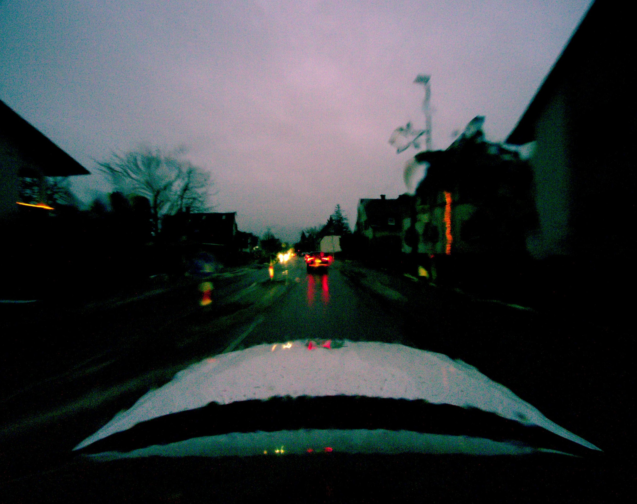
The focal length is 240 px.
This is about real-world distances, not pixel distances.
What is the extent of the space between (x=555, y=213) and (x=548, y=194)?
2.82 ft

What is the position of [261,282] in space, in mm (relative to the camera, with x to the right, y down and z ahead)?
(-3072, 1552, 11843)

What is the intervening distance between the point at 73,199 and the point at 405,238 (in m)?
34.8

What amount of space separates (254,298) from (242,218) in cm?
345

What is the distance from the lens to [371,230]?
122 ft

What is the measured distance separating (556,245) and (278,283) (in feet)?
38.5

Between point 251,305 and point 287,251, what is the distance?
18.9 ft

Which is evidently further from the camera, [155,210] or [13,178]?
[155,210]

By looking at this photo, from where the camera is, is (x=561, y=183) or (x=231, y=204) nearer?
(x=231, y=204)

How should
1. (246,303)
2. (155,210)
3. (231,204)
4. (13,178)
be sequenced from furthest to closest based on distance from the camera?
(155,210)
(13,178)
(246,303)
(231,204)

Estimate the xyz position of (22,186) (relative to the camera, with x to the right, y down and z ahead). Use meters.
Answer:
(-16.04, -3.39, 12.73)

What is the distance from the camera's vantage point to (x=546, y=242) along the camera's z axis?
976cm

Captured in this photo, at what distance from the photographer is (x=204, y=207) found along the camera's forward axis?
21.8m

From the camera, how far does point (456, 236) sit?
16.9 meters

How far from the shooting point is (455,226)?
55.6ft

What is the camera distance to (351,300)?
7.50 m

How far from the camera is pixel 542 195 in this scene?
990 centimetres

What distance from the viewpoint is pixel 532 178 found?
33.5 feet

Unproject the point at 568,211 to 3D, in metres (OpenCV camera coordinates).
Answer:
(9.23, -1.44, 8.96)

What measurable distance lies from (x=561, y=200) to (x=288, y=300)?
36.0ft

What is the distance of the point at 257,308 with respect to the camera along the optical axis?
6.29 metres

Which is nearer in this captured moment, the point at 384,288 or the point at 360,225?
the point at 384,288

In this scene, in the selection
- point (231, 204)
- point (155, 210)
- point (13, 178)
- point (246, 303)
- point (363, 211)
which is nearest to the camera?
point (231, 204)
